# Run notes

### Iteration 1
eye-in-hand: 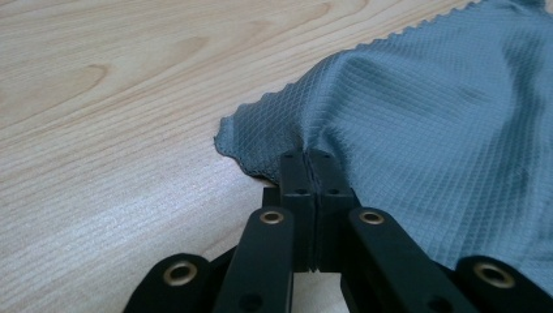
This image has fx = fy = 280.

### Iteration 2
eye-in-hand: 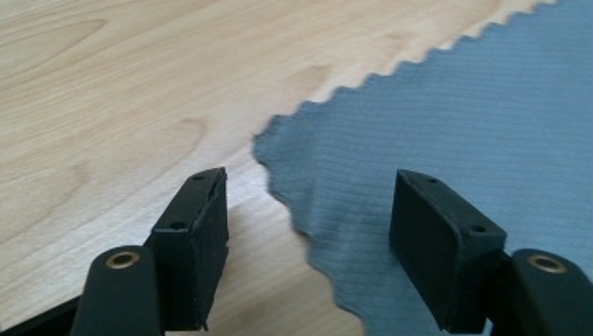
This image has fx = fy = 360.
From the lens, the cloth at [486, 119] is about 0.131m away.
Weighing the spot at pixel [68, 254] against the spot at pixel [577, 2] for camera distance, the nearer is the spot at pixel [68, 254].
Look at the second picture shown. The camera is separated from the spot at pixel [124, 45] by 0.137m.
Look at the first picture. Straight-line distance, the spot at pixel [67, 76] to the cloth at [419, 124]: 0.160m.
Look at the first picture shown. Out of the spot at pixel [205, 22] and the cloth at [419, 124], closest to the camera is the cloth at [419, 124].
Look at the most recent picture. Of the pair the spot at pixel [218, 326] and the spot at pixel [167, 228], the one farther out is the spot at pixel [218, 326].
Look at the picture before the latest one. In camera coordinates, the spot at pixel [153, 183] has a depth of 0.110m.
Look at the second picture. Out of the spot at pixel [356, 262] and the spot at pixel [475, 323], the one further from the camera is the spot at pixel [356, 262].
